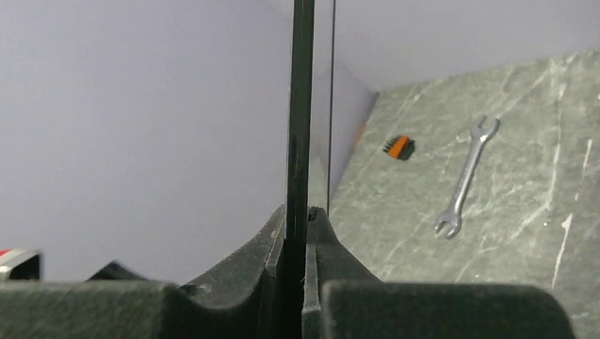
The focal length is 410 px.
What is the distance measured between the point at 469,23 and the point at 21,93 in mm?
739

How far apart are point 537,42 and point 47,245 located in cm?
86.7

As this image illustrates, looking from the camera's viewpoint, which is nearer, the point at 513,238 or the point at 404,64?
the point at 513,238

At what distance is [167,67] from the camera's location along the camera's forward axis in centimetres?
77.8

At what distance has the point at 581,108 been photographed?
56.9cm

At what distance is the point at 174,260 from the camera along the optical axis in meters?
0.795

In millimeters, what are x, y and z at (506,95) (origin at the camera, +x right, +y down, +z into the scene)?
(355, -126, 684)

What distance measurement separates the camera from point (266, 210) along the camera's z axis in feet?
2.932

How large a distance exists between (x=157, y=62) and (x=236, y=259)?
0.750 metres

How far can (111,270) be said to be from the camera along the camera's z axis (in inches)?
16.46

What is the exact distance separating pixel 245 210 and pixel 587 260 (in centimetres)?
60.4

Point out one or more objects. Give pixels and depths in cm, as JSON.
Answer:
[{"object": "wrench", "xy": [466, 174], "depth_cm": 67.2}]

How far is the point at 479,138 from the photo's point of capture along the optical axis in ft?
2.248

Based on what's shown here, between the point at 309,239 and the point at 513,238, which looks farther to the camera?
the point at 513,238

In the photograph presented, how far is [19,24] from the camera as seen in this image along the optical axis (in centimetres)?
65.9

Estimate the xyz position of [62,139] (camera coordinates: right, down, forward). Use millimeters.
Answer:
(-395, -51, 695)

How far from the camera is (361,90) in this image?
1.023 meters

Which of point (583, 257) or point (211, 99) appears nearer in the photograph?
point (583, 257)
